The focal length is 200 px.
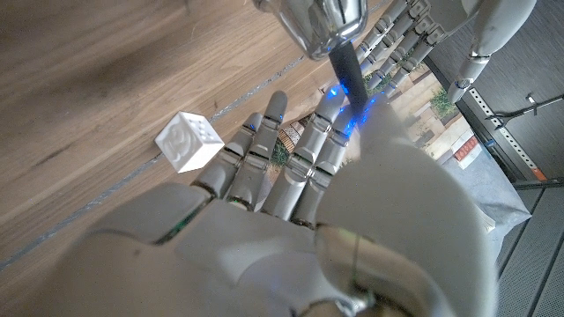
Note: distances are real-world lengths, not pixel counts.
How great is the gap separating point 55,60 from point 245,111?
0.279 meters

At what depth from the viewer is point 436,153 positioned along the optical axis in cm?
70.9

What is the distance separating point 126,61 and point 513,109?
7.026ft

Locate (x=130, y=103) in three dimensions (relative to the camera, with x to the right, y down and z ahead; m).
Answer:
(-0.146, -0.054, 0.186)

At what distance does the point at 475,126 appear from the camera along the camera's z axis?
1.590 meters

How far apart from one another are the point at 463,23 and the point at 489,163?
79.5cm

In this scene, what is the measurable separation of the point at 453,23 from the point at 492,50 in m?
0.051

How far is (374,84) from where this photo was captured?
13.00 inches

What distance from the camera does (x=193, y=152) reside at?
246 mm

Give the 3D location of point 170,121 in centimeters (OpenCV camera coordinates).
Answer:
(-14.5, -5.1, 24.9)

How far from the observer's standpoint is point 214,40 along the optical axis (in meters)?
0.196

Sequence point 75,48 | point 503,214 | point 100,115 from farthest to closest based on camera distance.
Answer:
point 503,214 > point 100,115 > point 75,48

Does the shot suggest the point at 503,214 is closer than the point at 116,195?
No

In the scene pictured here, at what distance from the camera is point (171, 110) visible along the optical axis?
0.235 meters

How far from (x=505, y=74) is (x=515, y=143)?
51.0cm

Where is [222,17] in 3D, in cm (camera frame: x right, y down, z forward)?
(-5.8, -12.6, 18.2)

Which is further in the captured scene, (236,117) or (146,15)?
(236,117)

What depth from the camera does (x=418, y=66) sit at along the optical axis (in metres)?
0.777

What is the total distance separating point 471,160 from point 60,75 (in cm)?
104.6

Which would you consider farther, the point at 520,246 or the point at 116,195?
the point at 520,246

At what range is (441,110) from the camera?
2.484 ft

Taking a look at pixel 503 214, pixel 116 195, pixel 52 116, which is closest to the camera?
pixel 52 116

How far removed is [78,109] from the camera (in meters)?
0.157
